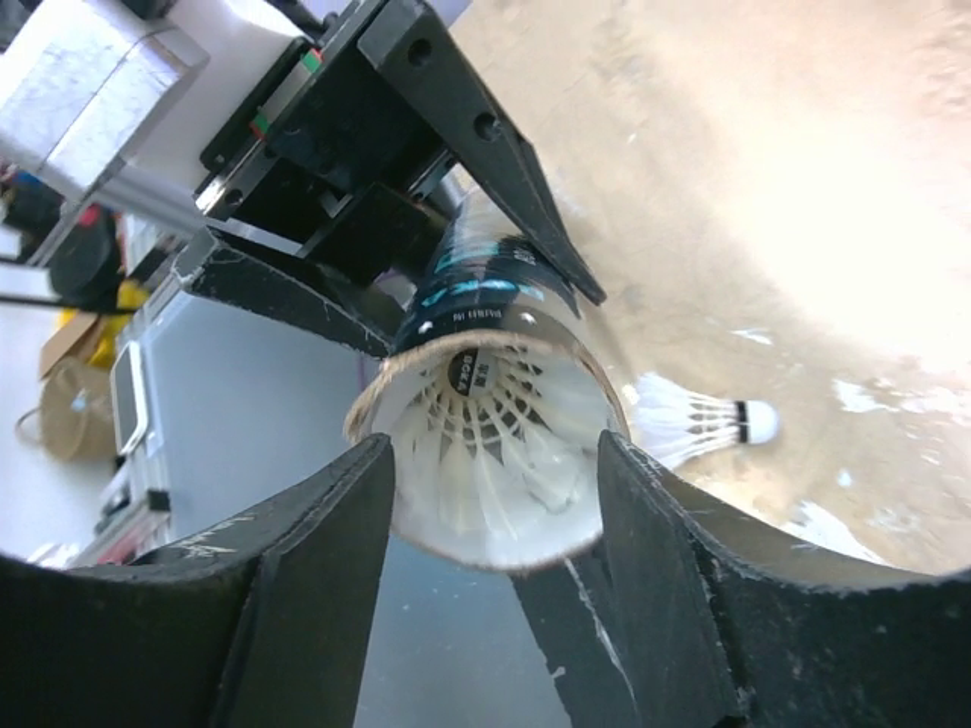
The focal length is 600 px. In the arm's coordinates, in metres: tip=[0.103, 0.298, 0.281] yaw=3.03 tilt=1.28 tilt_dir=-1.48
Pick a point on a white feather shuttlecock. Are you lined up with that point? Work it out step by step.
White feather shuttlecock: pixel (493, 457)
Where the gripper would land if it went straight down: (536, 458)
Offset right in the image ≈ -0.012 m
Offset up in the image ≈ 0.001 m
Image right, in the arm's axes = (cos(yaw), sin(yaw)) = (cos(3.03), sin(3.03)) = (-0.994, 0.111)
Image up, in the arm's axes = (-sin(yaw), cos(yaw)) = (-0.111, -0.994)
Move = offset right × image right + offset up × image up = -0.012 × (-0.994, 0.111) + 0.001 × (-0.111, -0.994) = (0.012, -0.002) m
Target = tip + move = (0.103, 0.298) + (0.012, -0.002) = (0.115, 0.296) m
Length of the move = √(0.012² + (-0.002)²) = 0.012 m
Lined up (within 0.02 m)? 0.012 < 0.02, so yes
